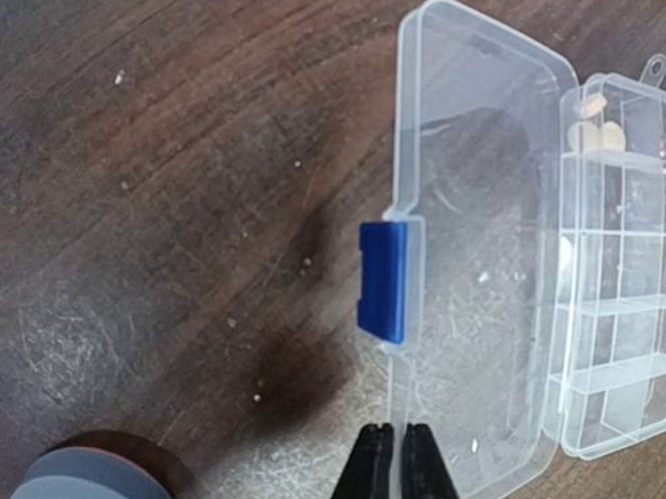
If the camera pans left, does the grey cap at <75, 482> leave the frame later or earlier than whatever is at the centre right now? Later
A curtain is raised over the photo from its bottom edge. Which of the blue latch at <383, 242> or the grey cap at <75, 482> gets covered first? The grey cap
With left and right reversed by mistake, which of the grey cap at <75, 482> or the blue latch at <383, 242> would be picked as 'the one on the right'? The grey cap
